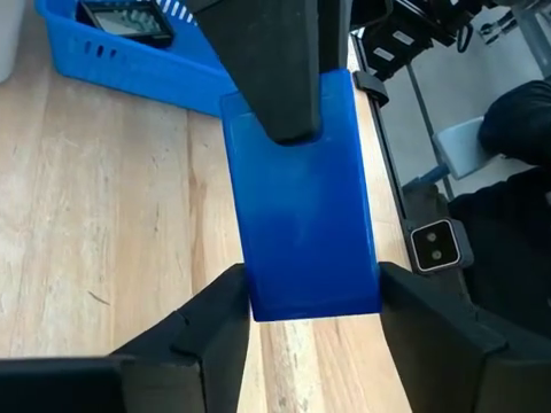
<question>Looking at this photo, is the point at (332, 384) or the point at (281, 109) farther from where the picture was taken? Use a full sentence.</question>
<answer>Of the point at (332, 384) and the point at (281, 109), the one sitting further away is the point at (332, 384).</answer>
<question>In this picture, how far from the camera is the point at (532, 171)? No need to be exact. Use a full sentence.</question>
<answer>From where the picture was taken, the point at (532, 171) is about 0.67 m away.</answer>
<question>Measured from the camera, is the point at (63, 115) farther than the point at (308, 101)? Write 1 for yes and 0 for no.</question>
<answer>1</answer>
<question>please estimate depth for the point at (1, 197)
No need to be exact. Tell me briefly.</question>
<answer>The depth of the point at (1, 197) is 0.20 m.</answer>
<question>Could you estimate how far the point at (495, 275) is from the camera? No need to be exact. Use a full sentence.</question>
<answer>From the lens, the point at (495, 275) is about 0.60 m away.</answer>
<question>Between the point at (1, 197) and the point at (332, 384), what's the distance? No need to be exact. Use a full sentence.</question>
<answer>The actual distance between the point at (1, 197) and the point at (332, 384) is close to 0.24 m.</answer>
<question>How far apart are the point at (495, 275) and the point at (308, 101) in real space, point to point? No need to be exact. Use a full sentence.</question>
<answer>Going straight from the point at (495, 275) to the point at (308, 101) covers 0.64 m.</answer>
